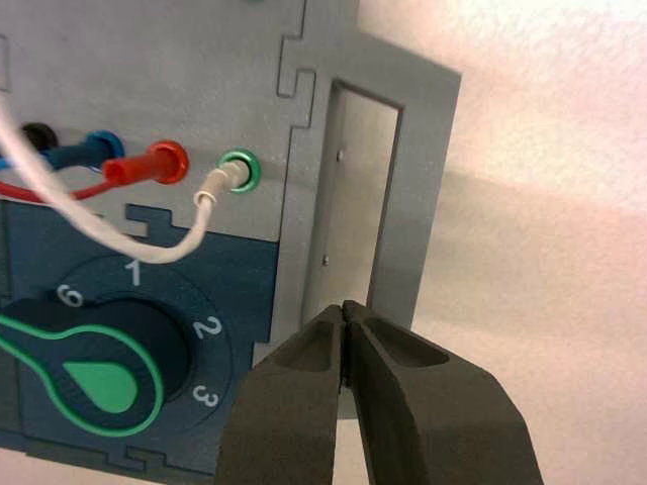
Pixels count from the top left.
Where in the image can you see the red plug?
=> [146, 165]
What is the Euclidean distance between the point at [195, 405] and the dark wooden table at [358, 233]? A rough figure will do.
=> Not found
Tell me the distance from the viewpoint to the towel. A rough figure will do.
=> No towel in this image
